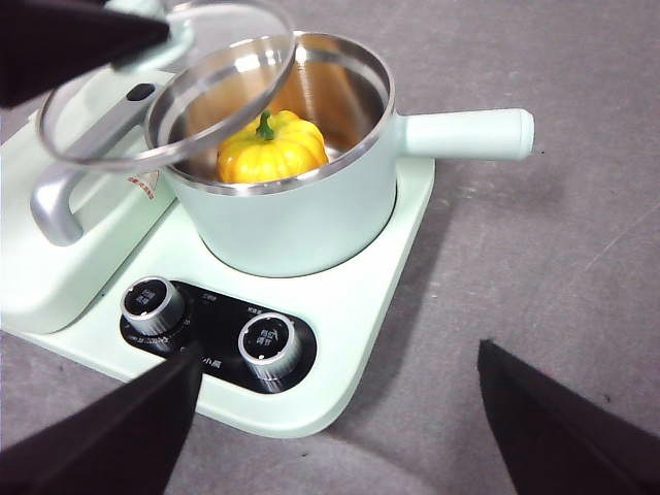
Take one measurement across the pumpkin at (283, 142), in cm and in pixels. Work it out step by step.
Physical size ≈ 7.5 cm
Endpoints: (216, 156), (323, 135)
Size in the image = √((323 - 216)² + (156 - 135)²) = 109 px
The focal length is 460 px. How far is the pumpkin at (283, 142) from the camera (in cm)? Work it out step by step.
Depth = focal length × physical size / size in the image = 460 × 7.5 / 109 = 31.7 cm
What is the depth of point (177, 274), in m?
0.322
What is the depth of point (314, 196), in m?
0.255
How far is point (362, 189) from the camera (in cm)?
27.5
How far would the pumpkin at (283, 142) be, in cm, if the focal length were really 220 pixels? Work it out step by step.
Depth = focal length × physical size / size in the image = 220 × 7.5 / 109 = 15.1 cm
